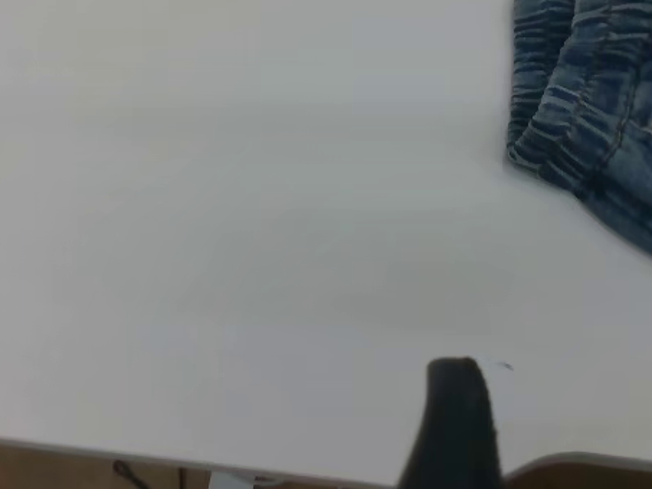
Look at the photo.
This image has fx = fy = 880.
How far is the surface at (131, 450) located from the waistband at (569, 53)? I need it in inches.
roughly 11.3 in
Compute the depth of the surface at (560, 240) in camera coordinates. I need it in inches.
roughly 16.6 in
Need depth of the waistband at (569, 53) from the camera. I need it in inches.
roughly 17.6 in
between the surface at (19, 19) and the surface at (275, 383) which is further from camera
the surface at (19, 19)
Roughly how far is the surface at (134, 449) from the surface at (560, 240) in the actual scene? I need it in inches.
roughly 8.5 in
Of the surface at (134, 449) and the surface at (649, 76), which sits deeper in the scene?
the surface at (649, 76)
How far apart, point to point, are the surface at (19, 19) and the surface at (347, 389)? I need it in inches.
roughly 11.9 in
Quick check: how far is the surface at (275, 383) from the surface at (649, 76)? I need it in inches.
roughly 9.5 in
